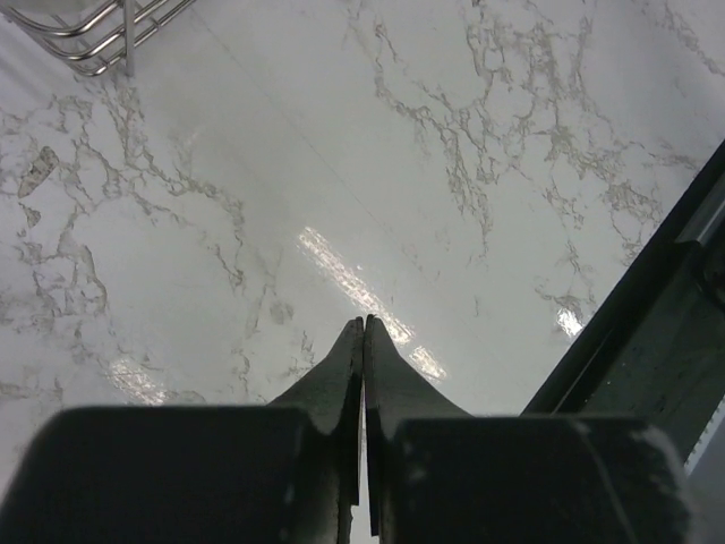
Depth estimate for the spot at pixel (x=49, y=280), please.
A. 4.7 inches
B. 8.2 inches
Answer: B. 8.2 inches
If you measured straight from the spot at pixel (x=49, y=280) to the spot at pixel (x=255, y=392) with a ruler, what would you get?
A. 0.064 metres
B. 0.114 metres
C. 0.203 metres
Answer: B. 0.114 metres
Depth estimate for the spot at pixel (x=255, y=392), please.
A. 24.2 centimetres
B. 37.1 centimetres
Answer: A. 24.2 centimetres
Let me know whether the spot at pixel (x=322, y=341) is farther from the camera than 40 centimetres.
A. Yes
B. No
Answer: B. No
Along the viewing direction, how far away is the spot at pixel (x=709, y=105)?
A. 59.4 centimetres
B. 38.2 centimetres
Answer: B. 38.2 centimetres
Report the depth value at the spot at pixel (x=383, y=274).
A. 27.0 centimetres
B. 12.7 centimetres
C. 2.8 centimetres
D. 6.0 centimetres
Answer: A. 27.0 centimetres
